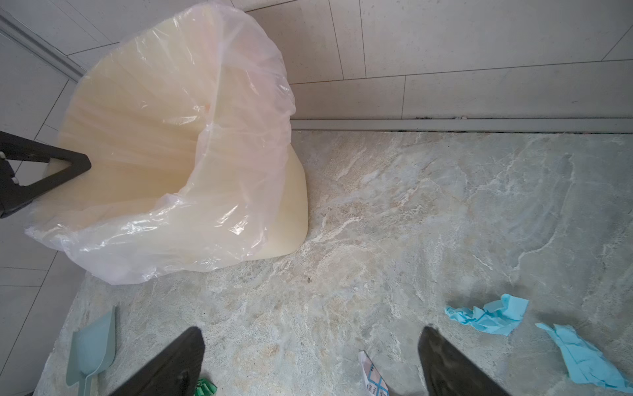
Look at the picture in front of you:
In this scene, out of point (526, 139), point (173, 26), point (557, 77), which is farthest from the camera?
point (526, 139)

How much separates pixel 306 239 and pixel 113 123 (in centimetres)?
32.5

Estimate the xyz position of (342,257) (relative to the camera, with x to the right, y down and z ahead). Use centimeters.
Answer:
(6.2, 6.8, 36.8)

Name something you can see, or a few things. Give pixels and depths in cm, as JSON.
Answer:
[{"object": "pale blue dustpan", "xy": [91, 350], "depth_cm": 49.7}, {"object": "bin", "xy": [137, 137], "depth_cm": 32.9}]

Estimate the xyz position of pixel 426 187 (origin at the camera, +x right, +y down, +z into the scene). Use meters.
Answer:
(0.194, -0.040, 0.354)

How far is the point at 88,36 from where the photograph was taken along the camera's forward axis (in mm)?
439

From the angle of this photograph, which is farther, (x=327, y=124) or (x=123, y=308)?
(x=123, y=308)

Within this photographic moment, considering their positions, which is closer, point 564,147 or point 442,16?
point 442,16

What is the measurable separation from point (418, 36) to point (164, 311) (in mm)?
619

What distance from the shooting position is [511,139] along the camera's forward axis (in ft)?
1.089

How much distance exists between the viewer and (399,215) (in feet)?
1.169

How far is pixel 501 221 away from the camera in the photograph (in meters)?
0.309

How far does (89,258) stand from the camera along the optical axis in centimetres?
20.5

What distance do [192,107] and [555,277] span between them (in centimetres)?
53.7

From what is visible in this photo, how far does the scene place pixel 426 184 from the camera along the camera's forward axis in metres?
0.355

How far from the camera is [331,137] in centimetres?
43.8

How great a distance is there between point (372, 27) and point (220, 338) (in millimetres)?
512

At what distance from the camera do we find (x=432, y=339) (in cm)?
7.9
